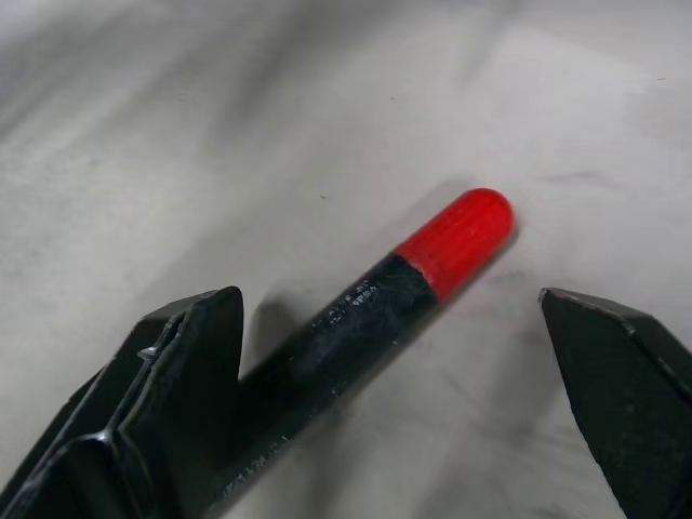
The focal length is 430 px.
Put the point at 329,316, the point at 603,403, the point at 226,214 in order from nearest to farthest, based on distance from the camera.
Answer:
the point at 603,403 → the point at 329,316 → the point at 226,214

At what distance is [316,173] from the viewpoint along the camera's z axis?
0.411 feet

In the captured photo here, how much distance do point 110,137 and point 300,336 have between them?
0.318 feet

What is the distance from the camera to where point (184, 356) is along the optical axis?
6.6 centimetres

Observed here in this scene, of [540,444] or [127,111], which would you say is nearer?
[540,444]

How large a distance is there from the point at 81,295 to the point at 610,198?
0.146 metres

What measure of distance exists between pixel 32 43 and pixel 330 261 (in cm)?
14.7

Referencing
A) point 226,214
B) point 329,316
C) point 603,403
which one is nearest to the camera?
point 603,403

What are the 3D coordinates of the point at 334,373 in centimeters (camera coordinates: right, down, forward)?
(-0.2, 2.4, 9.1)

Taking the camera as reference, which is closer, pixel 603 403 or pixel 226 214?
pixel 603 403

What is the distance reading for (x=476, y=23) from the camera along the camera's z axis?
0.474ft

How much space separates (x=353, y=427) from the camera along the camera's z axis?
3.81 inches

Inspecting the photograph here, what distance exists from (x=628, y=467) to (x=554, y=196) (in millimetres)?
72

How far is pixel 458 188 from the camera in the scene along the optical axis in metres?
0.120

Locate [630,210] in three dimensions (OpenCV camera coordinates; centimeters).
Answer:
(7.7, -1.3, 11.3)

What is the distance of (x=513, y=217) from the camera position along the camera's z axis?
0.115m

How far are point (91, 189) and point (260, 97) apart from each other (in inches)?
2.36

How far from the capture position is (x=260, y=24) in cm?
15.3

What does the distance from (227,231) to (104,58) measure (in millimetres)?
91

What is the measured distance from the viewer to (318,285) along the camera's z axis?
0.365 ft

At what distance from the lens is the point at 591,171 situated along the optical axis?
11.9 cm

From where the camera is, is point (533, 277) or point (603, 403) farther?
point (533, 277)

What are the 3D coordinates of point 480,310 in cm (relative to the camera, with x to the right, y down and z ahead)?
(3.4, 1.3, 10.6)
